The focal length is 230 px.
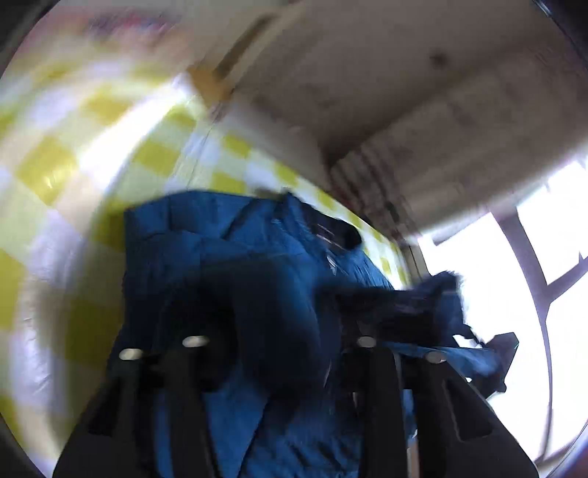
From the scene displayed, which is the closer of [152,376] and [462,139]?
[152,376]

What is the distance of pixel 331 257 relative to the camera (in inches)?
13.96

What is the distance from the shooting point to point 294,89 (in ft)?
2.884

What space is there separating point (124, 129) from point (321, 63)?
36.79 inches

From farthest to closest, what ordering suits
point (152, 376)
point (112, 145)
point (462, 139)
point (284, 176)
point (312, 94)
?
point (312, 94) → point (462, 139) → point (284, 176) → point (112, 145) → point (152, 376)

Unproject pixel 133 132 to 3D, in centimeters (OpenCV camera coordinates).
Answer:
(-21.6, -14.8, 21.7)

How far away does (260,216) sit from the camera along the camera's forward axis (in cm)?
29.4

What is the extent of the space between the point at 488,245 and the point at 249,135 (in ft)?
3.976

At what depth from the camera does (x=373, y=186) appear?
3.107 feet

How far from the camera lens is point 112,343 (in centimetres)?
12.9

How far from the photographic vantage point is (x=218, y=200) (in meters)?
0.258

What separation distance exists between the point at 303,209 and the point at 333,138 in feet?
3.101

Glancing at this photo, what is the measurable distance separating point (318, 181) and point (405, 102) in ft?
2.229

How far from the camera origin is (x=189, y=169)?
0.267m

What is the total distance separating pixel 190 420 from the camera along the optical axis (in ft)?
0.142

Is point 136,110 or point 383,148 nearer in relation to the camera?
point 136,110

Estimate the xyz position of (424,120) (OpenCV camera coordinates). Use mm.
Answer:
(545, -525, 743)

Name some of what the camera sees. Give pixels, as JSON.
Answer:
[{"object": "yellow-and-white checked cover", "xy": [74, 154]}, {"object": "large blue padded jacket", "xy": [235, 235]}, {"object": "bright window", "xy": [515, 294]}]
